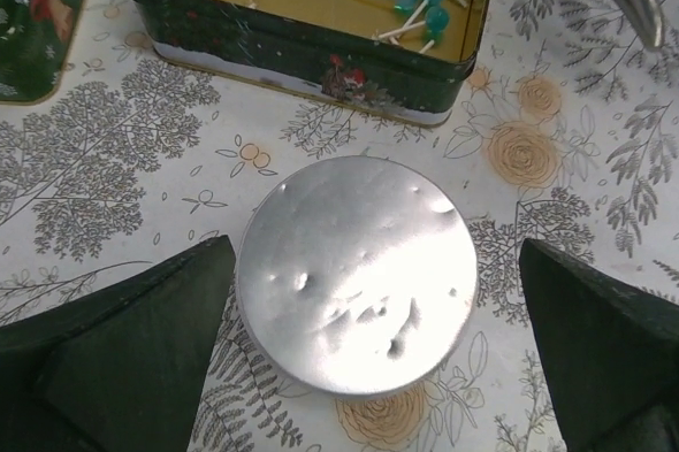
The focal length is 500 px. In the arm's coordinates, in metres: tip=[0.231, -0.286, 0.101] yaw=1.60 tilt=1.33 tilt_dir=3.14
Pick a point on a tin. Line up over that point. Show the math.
Tin: at (289, 55)
Where the gripper would land: (365, 268)
Offset right in the picture ≈ -0.036 m
Offset up in the picture ≈ 0.117 m
Picture right, in the arm's axes = (cos(yaw), sin(yaw)) = (cos(1.60), sin(1.60)) = (-0.029, 1.000)
Picture up, in the arm's axes = (-sin(yaw), cos(yaw)) = (-1.000, -0.029)
Move = offset right × picture right + offset up × picture up = -0.036 × (-0.029, 1.000) + 0.117 × (-1.000, -0.029) = (-0.116, -0.039) m
Goal = tip + move = (0.231, -0.286) + (-0.116, -0.039) = (0.115, -0.325) m
Distance to move = √((-0.116)² + (-0.039)²) = 0.122 m
Lined up already (within 0.02 m)? 0.122 ≥ 0.02, so no
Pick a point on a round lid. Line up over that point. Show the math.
Round lid: at (357, 260)
Where the gripper would land: (365, 268)
Offset right in the picture ≈ -0.003 m
Offset up in the picture ≈ 0.003 m
Picture right, in the arm's axes = (cos(yaw), sin(yaw)) = (cos(1.60), sin(1.60)) = (-0.029, 1.000)
Picture up, in the arm's axes = (-sin(yaw), cos(yaw)) = (-1.000, -0.029)
Move = offset right × picture right + offset up × picture up = -0.003 × (-0.029, 1.000) + 0.003 × (-1.000, -0.029) = (-0.003, -0.003) m
Goal = tip + move = (0.231, -0.286) + (-0.003, -0.003) = (0.228, -0.289) m
Distance to move = √((-0.003)² + (-0.003)²) = 0.004 m
Lined up already (within 0.02 m)? 0.004 < 0.02, so yes
